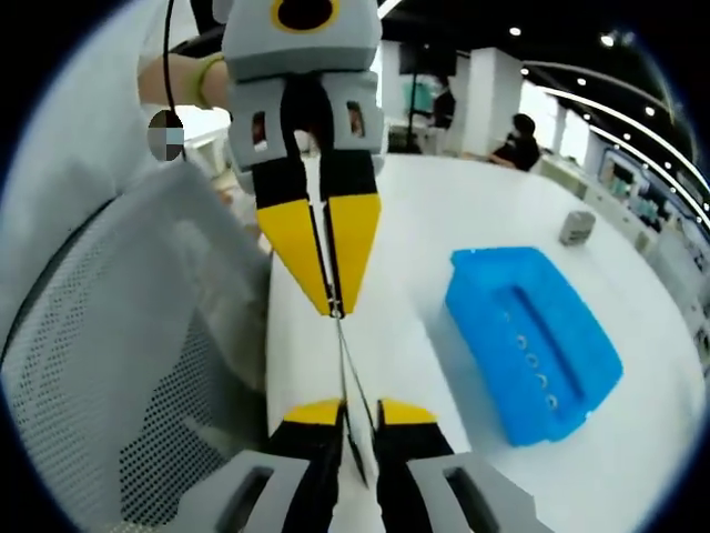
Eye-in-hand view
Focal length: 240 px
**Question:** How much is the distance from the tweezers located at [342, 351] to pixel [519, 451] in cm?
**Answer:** approximately 16.3cm

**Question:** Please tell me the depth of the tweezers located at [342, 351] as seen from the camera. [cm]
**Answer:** approximately 17.7cm

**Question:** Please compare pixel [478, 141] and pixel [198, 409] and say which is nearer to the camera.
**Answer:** pixel [198, 409]

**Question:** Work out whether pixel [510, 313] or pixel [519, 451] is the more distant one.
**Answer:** pixel [510, 313]

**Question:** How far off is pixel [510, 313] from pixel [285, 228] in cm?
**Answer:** approximately 22.0cm

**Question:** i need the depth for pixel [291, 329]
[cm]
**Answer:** approximately 19.1cm

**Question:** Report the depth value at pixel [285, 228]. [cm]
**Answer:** approximately 8.3cm

